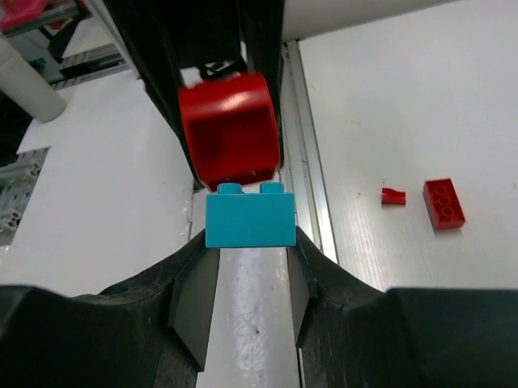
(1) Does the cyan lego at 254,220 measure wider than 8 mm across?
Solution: yes
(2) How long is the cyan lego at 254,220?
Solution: roughly 32 mm
